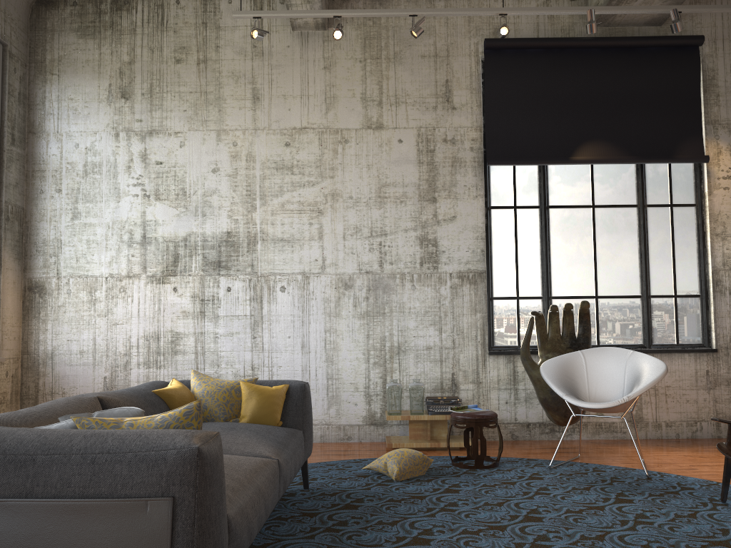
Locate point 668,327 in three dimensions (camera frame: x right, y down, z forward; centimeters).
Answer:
(341, 37, 712)

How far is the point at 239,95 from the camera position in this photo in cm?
721

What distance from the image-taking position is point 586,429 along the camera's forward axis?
22.8 ft

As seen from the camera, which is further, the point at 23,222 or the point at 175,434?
the point at 23,222

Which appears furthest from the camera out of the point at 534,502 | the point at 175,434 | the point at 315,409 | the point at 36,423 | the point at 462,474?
the point at 315,409

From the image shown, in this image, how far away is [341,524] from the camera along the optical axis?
3.89 m

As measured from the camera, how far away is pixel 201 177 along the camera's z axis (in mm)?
7143

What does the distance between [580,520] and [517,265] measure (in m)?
3.71

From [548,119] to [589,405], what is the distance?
350 cm

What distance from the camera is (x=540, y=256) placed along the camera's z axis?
7.18m

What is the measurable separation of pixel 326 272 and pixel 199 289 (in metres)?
1.43

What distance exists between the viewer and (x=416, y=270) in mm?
7062

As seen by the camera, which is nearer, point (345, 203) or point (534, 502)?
point (534, 502)

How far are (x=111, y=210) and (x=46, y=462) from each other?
18.5ft

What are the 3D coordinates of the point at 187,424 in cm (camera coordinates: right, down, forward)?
(-65, 47, 231)

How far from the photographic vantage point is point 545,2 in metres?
7.27

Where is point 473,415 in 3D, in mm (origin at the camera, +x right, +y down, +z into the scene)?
(937, 1051, 5482)

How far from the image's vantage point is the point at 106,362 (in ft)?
23.0

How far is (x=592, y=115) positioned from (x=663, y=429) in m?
3.59

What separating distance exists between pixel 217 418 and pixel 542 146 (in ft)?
15.9

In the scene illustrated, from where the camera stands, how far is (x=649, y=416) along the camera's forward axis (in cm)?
694

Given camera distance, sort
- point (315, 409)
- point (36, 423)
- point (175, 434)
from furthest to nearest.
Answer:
point (315, 409), point (36, 423), point (175, 434)
